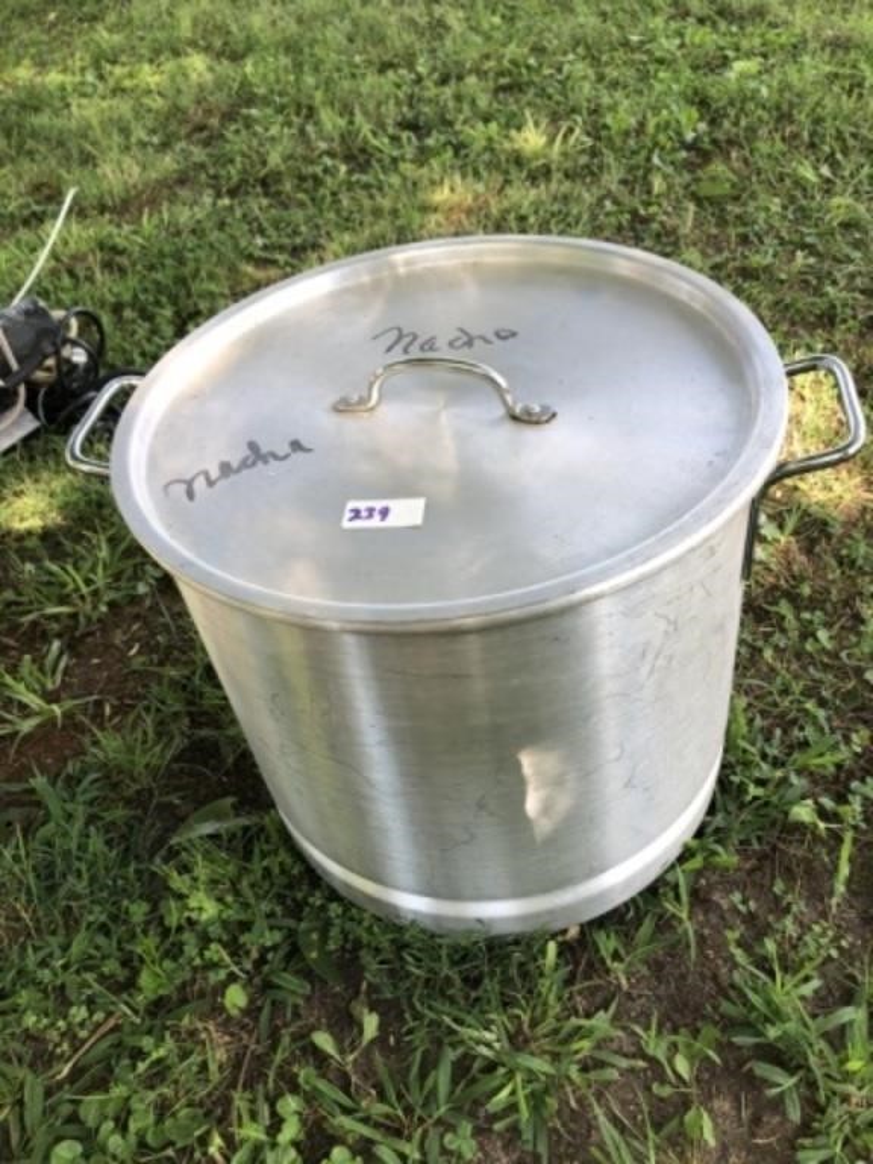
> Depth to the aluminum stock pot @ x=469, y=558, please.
~88.9 cm
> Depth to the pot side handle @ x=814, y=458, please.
~95.2 cm
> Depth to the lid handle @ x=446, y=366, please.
~96.7 cm
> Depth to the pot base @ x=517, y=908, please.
~106.6 cm
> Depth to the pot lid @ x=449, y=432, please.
~95.6 cm
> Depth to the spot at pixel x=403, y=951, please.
~111.9 cm
